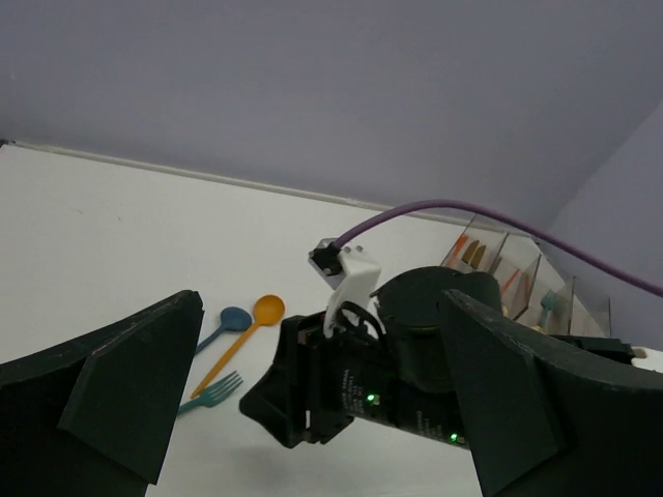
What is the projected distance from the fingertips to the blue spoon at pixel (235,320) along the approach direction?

18.2 centimetres.

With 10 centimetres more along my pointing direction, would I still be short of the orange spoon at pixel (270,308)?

Yes.

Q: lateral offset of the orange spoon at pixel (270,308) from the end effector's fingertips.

8.0 centimetres left.

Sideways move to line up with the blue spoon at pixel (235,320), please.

12.1 centimetres left.

